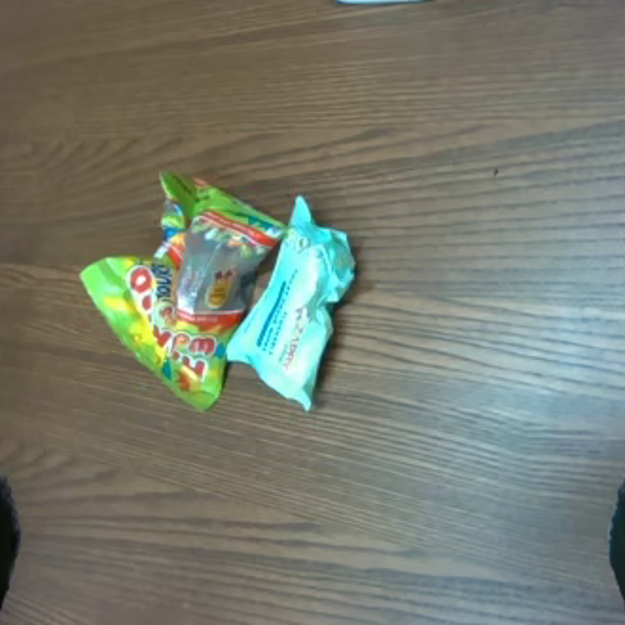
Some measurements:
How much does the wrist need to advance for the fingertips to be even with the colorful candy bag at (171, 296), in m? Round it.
Roughly 0.34 m ahead of the tips.
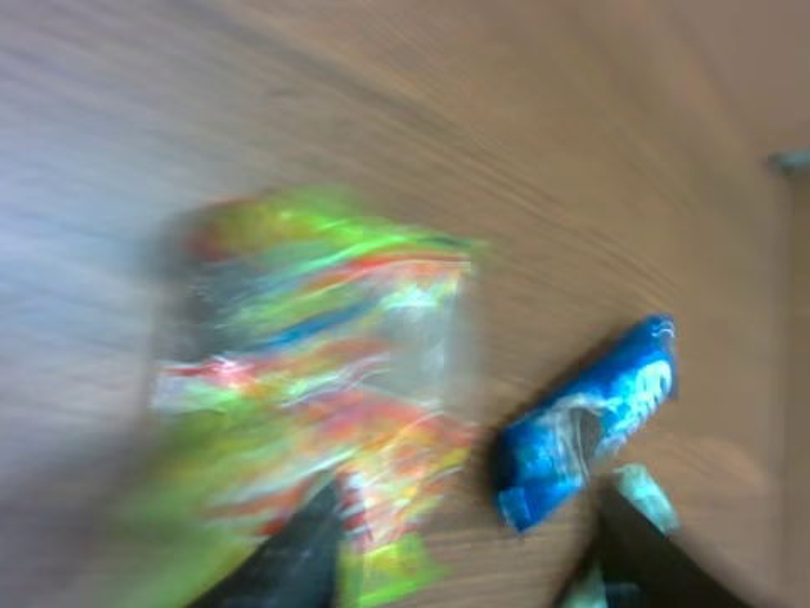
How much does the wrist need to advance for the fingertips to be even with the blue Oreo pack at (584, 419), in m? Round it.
Roughly 0.19 m ahead of the tips.
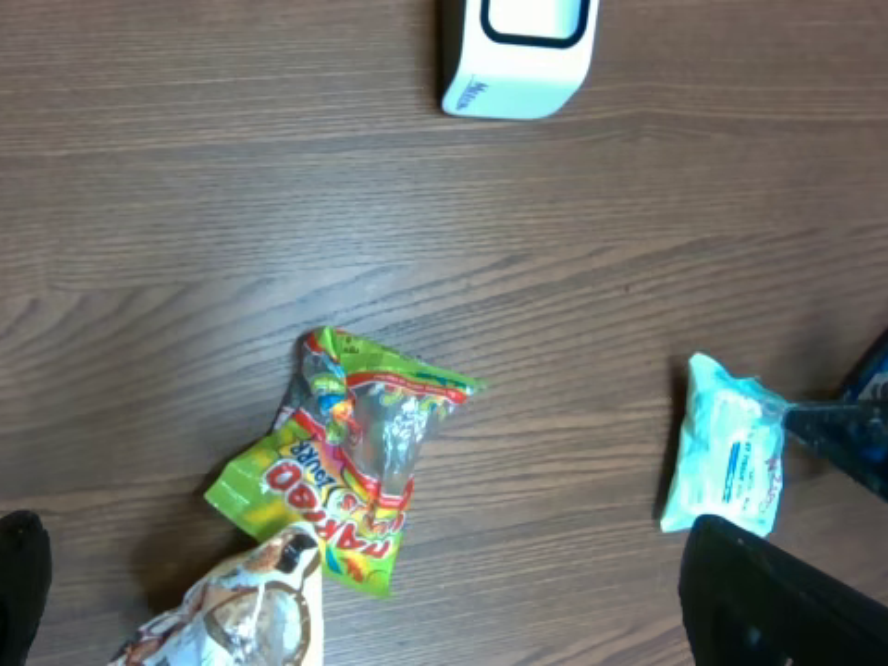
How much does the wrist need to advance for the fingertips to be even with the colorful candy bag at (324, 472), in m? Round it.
Roughly 0.22 m ahead of the tips.
